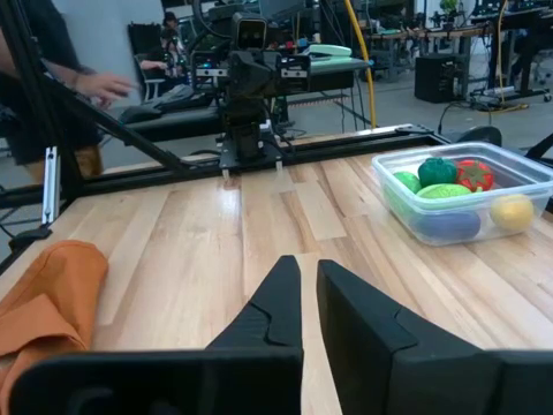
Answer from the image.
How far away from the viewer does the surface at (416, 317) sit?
2.9 inches
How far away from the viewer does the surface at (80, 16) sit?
183.7 inches
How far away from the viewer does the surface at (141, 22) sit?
188.6 inches
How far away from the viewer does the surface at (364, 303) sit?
3.1 inches
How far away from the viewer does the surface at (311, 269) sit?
3.9 inches
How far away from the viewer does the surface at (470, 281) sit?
14.8 inches
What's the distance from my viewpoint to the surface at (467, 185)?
19.6 inches
